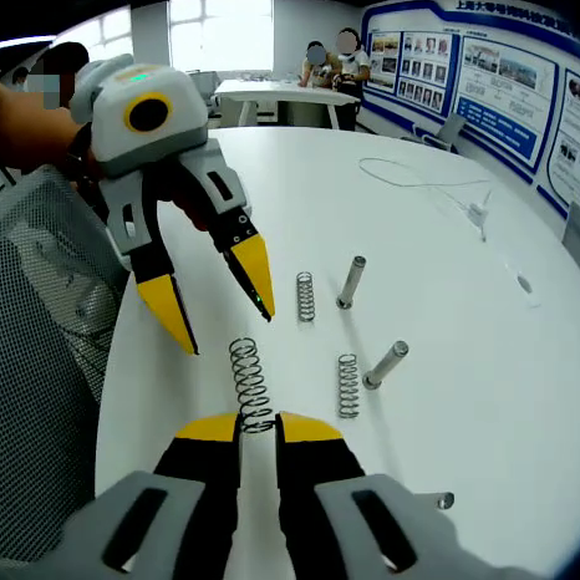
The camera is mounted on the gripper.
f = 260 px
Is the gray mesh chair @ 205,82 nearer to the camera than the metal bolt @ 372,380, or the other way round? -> the metal bolt
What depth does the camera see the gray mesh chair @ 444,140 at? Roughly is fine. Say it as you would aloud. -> one thousand seven hundred thirty-eight millimetres
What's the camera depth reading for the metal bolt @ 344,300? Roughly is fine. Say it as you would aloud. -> two hundred forty-four millimetres
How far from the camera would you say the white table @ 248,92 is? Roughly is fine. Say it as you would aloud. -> one thousand six hundred eleven millimetres
